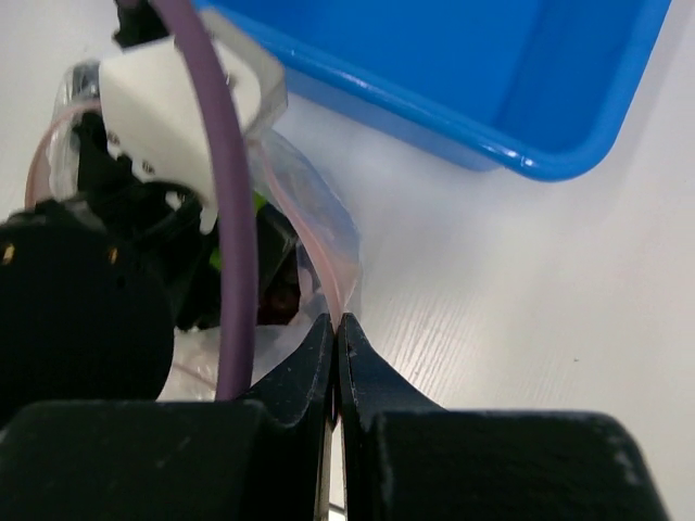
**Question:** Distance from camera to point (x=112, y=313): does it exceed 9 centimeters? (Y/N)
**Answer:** Y

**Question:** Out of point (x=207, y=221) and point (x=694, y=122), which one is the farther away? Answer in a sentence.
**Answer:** Depth comparison of point (x=207, y=221) and point (x=694, y=122): the farther is point (x=694, y=122).

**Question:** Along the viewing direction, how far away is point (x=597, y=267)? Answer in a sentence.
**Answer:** The camera is separated from point (x=597, y=267) by 38.1 centimeters.

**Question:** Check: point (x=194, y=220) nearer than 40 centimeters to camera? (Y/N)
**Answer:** Y

